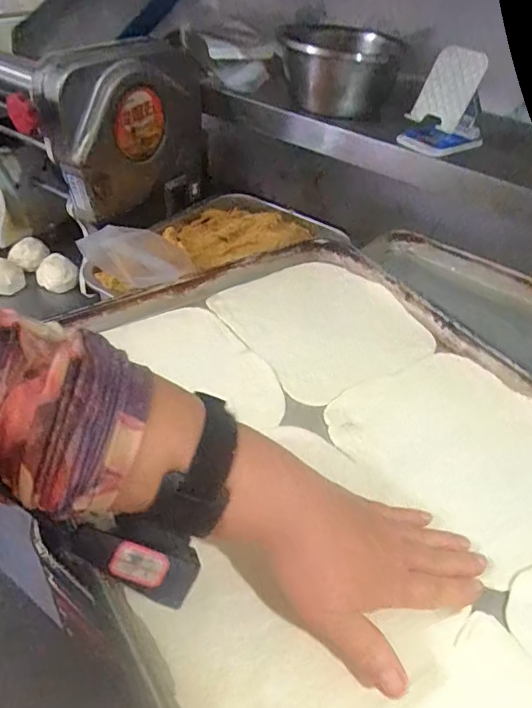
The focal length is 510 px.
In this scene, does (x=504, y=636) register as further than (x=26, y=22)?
No

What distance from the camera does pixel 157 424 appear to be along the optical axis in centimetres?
25.2

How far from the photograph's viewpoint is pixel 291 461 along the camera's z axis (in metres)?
0.29

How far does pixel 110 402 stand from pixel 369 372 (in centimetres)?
30.0

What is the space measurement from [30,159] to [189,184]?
258 mm

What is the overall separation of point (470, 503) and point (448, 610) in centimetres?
9.3

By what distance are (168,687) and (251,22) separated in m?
1.25

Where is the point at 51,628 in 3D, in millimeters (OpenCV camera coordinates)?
(-511, 656, 1218)

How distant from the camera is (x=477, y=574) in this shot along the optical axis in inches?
13.56

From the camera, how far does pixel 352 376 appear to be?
0.48 m

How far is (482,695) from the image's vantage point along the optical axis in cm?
29.4

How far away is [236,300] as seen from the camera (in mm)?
553

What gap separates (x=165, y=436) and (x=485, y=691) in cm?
24.0

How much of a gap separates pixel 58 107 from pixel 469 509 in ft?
2.17

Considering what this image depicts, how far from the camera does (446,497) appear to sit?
1.293 feet

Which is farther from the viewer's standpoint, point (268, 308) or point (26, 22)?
point (26, 22)

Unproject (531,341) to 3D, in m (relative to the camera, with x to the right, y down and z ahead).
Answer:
(0.319, -0.016, 0.614)

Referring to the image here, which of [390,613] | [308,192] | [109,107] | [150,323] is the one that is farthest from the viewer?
[308,192]

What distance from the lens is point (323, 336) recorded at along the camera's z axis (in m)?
0.52

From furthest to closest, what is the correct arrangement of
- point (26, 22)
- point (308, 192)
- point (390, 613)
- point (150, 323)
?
point (308, 192), point (26, 22), point (150, 323), point (390, 613)

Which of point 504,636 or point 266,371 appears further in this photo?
point 266,371

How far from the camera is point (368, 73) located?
0.73m

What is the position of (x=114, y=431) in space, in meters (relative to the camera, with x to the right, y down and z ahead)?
(-0.071, 0.036, 0.240)
